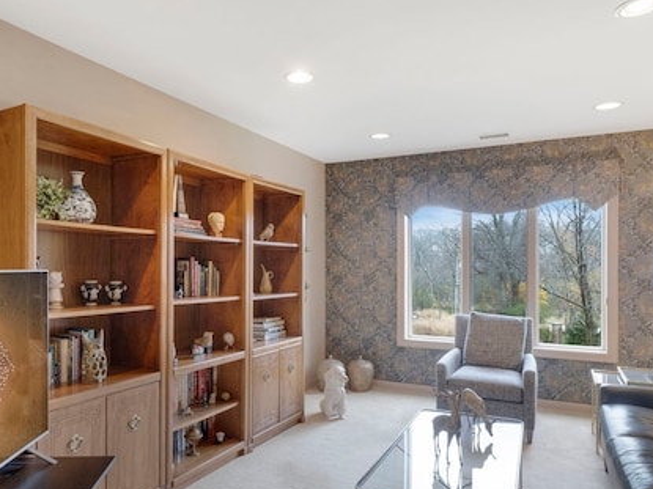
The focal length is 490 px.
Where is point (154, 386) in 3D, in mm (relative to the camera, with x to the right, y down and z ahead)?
(-946, 778, 2597)

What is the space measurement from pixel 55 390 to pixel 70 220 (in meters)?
0.81

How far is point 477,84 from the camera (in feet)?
10.4

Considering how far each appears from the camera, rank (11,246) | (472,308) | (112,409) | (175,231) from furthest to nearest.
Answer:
(472,308)
(175,231)
(112,409)
(11,246)

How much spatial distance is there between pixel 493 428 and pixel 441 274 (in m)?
2.40

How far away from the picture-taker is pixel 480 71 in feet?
9.73

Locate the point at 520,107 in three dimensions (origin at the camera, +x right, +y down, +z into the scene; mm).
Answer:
(1381, -985, 3663)

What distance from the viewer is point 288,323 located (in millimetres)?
4188

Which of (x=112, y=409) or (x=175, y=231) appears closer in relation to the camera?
(x=112, y=409)

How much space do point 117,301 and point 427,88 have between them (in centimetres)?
232

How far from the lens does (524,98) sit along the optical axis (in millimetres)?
3464

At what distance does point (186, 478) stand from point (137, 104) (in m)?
2.29

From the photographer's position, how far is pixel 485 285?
487 cm

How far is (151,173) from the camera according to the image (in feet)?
8.87

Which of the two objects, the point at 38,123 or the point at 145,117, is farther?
the point at 145,117

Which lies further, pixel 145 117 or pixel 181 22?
pixel 145 117

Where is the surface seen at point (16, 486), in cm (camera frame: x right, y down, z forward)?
(-105, 82, 156)

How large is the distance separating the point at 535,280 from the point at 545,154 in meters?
1.15

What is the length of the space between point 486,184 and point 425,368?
192 centimetres

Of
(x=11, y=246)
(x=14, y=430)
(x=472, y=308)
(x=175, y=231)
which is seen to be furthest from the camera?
(x=472, y=308)

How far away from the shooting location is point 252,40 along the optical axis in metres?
2.47

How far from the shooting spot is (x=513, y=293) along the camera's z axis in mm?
4749

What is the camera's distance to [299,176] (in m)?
4.98
